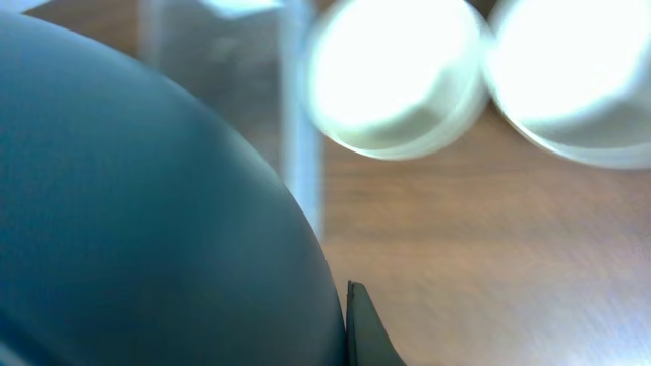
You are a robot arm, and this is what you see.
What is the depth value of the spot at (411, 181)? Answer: 14.1 inches
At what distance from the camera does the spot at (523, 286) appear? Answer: 12.2 inches
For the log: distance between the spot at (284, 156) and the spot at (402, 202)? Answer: 6.1 inches
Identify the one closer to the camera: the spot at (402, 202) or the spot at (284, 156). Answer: the spot at (402, 202)
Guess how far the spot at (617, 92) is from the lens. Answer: 11.8 inches
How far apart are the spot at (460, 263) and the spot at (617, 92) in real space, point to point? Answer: 8.4 inches
